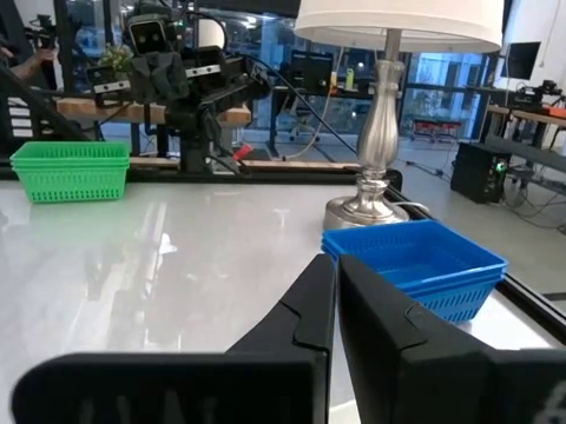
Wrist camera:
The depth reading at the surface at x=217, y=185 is 74.6cm.
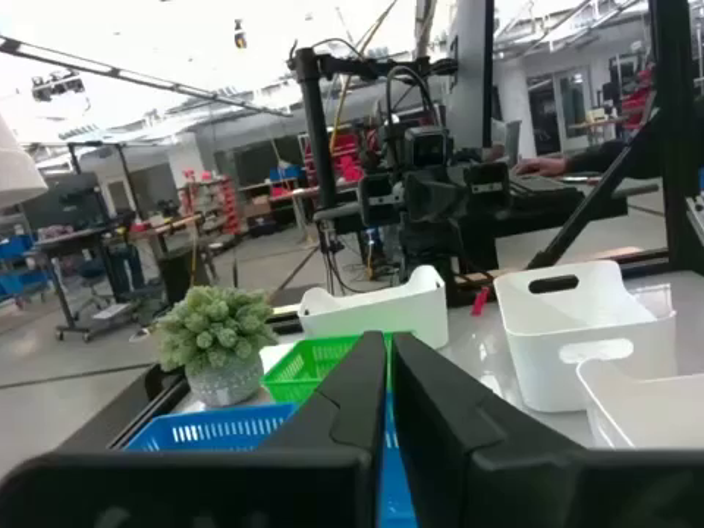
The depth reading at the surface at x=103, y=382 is 260.6cm.
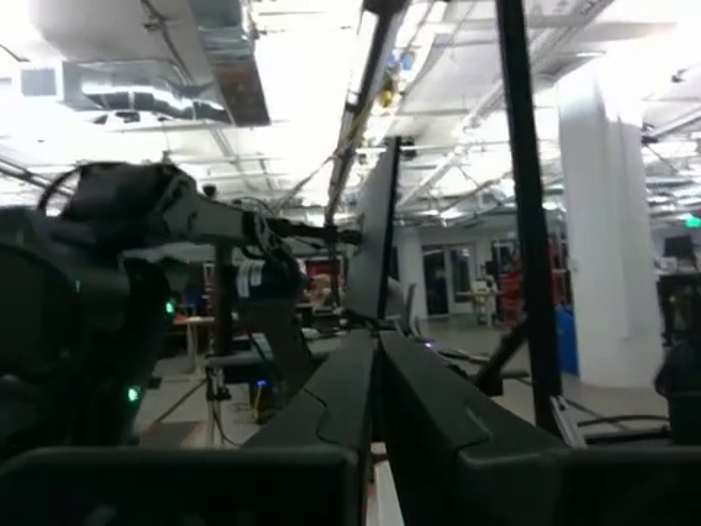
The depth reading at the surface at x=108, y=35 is 306.4cm.
